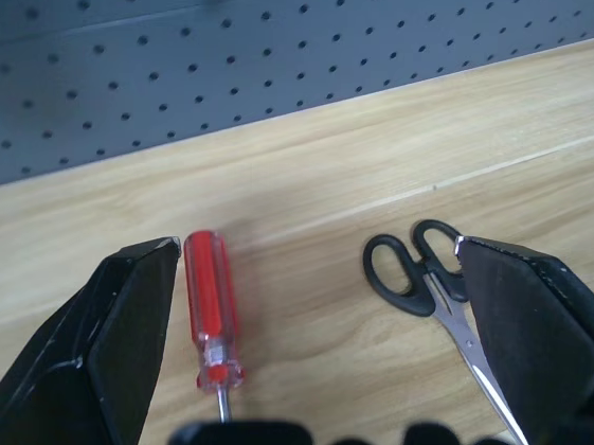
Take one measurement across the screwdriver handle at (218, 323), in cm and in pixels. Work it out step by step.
Real span ≈ 2.2 cm
Endpoints: (191, 327), (237, 322)
Apparent span = √((237 − 191)² + (327 − 322)²) = 46 px
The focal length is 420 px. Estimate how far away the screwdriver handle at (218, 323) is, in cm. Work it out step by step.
Depth = focal length × real span / apparent span = 420 × 2.2 / 46 = 20.1 cm
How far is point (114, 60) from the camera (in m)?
0.241
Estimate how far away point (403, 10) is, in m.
0.276
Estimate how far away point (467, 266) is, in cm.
10.3
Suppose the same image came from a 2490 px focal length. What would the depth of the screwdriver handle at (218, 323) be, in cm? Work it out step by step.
Depth = focal length × real span / apparent span = 2490 × 2.2 / 46 = 119.1 cm
